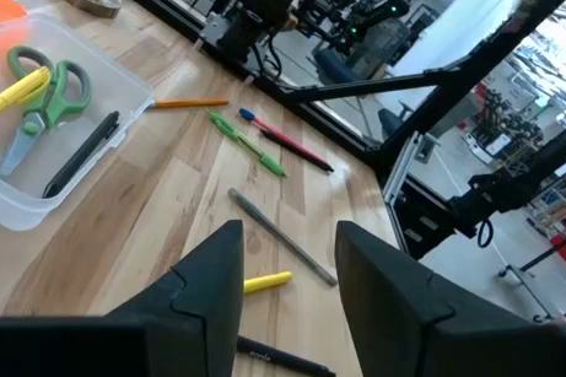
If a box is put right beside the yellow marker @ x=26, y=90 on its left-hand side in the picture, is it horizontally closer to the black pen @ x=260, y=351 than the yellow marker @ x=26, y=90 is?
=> No
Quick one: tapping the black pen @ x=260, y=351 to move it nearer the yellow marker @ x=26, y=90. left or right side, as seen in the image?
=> Right
